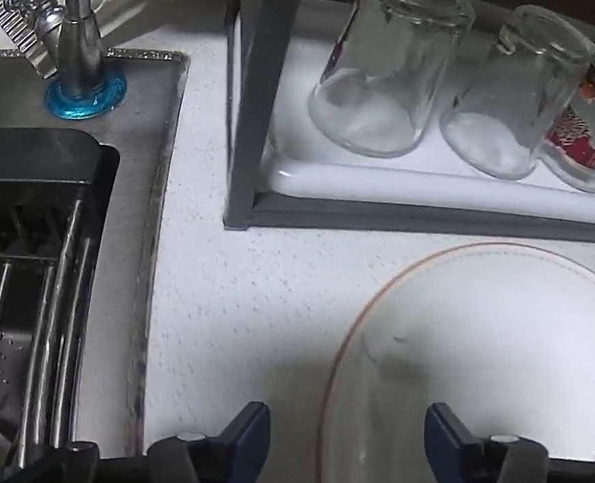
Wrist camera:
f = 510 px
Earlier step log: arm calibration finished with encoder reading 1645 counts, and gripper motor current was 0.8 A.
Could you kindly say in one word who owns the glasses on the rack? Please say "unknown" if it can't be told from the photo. Unknown
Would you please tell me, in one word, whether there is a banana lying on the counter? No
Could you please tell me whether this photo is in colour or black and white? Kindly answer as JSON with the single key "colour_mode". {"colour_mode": "colour"}
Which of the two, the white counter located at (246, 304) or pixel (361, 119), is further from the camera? pixel (361, 119)
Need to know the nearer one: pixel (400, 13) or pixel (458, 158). pixel (400, 13)
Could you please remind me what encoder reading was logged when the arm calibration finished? The logged encoder reading was 1645 counts.
